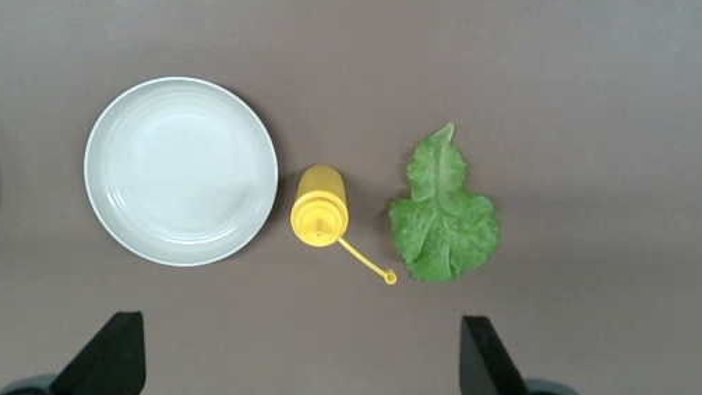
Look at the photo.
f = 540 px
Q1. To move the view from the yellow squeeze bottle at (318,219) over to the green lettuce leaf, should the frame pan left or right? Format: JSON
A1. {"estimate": "right"}

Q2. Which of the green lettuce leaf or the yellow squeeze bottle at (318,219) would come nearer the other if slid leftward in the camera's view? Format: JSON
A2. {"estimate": "the green lettuce leaf"}

